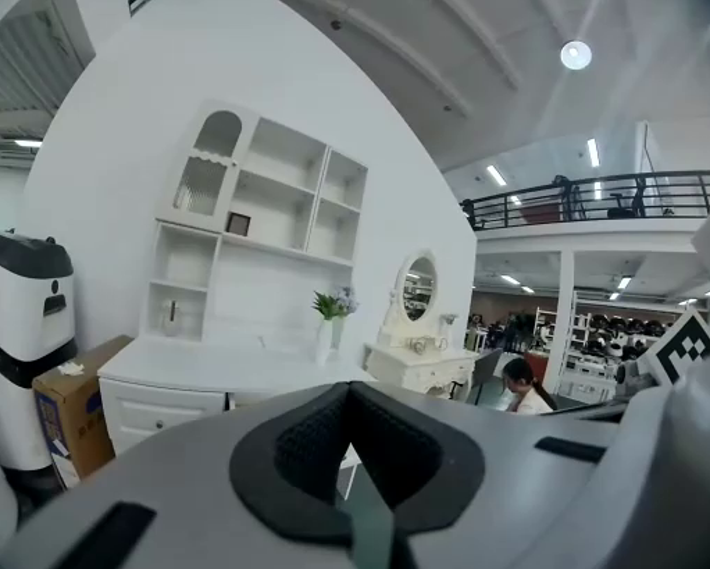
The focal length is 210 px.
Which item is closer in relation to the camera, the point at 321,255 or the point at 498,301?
the point at 321,255

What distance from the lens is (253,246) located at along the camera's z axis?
3.347ft

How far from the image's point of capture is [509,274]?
523.8cm

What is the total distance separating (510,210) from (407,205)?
385.5cm

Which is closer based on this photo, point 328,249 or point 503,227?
point 328,249

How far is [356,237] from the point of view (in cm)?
119.1

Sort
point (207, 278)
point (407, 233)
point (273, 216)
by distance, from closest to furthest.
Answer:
point (207, 278) → point (273, 216) → point (407, 233)

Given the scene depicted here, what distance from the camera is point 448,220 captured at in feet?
6.94

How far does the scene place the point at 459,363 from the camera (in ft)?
5.22

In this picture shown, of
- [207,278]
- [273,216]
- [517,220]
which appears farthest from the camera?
[517,220]

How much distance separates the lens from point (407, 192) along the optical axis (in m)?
1.74

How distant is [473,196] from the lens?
5015 mm

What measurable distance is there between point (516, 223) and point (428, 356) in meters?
4.43

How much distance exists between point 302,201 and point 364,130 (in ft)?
2.92

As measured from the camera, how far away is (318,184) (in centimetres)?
103.7

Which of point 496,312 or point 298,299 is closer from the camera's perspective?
point 298,299

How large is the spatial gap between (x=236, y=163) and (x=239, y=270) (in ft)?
1.83

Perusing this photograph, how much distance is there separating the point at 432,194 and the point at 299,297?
1637mm

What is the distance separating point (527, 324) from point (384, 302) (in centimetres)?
588.9

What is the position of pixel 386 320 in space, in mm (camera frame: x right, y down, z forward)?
(261, 293, 1684)

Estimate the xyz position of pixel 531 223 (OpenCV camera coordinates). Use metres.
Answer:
(3.764, -1.285, 3.676)

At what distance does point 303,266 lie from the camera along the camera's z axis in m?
1.27

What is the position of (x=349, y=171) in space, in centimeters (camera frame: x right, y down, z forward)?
(-3.0, -72.4, 125.2)
